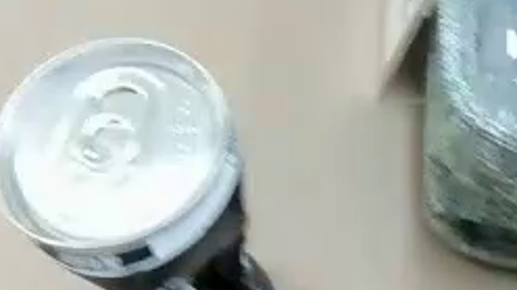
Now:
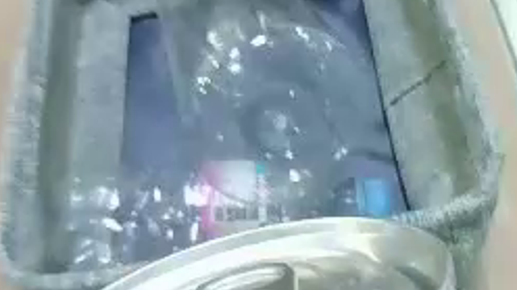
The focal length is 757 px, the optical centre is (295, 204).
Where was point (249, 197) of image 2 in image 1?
out of view
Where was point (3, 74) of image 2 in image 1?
out of view
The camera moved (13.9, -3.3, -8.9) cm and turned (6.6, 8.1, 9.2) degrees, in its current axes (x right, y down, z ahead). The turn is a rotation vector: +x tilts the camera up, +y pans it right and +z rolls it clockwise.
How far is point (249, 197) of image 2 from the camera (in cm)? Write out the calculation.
In image 1: out of view, so can't triangulate
Estimated depth ≈ 35.3 cm
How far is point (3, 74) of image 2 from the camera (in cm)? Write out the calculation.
In image 1: out of view, so can't triangulate
Estimated depth ≈ 49.2 cm
